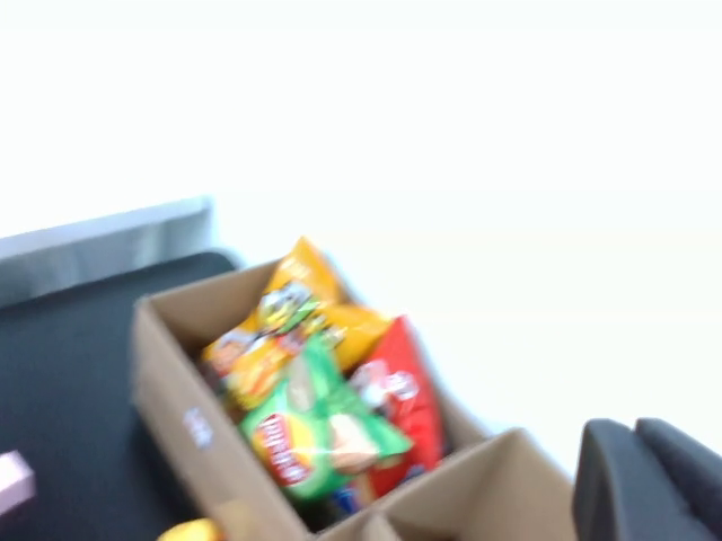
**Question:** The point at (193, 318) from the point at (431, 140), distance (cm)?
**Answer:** about 33 cm

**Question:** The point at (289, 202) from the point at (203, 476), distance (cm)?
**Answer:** about 36 cm

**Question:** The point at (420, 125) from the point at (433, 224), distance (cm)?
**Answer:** about 10 cm

